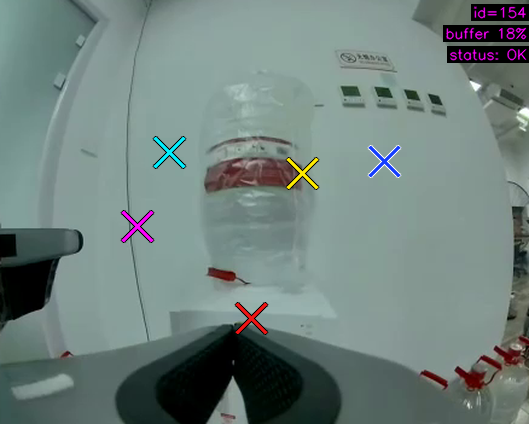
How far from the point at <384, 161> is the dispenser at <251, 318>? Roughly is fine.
25 inches.

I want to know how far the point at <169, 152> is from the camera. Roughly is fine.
25 inches.

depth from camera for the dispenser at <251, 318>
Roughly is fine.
10 inches.

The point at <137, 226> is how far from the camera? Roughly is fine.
24 inches.

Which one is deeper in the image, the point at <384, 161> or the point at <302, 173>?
The point at <384, 161>.

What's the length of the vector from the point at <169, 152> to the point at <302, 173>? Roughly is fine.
21 inches.

